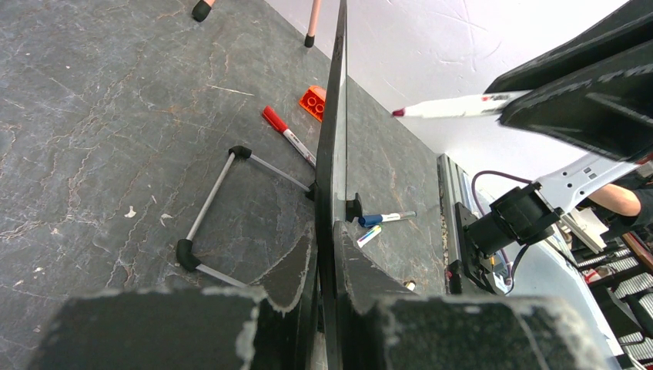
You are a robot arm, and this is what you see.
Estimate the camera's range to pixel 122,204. Close to 24.8cm.
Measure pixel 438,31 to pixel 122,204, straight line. My estimate is 67.5cm.
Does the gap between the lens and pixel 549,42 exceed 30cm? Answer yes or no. yes
